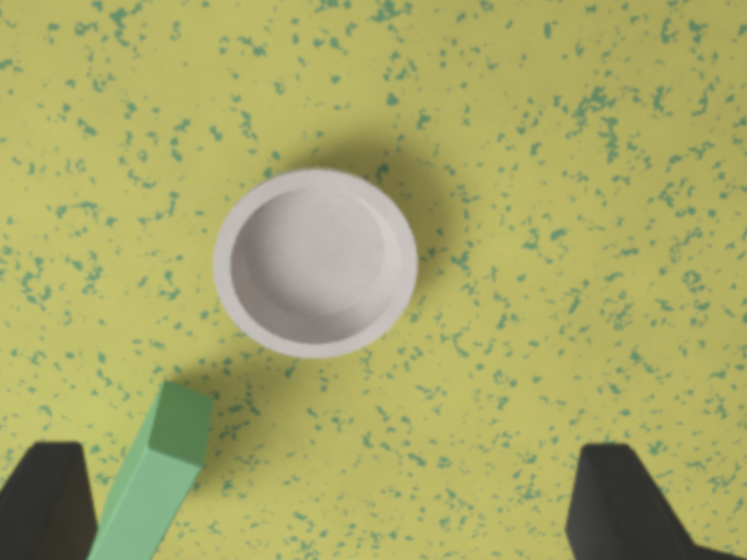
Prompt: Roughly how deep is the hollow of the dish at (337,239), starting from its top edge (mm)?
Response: 11

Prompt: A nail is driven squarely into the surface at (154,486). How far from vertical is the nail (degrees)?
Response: 0

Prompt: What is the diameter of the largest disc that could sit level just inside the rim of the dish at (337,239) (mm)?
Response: 48

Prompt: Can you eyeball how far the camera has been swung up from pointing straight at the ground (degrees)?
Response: 25

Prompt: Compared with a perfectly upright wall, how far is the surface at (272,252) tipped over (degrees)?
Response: 90

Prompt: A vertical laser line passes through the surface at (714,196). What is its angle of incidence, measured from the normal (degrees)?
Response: 0

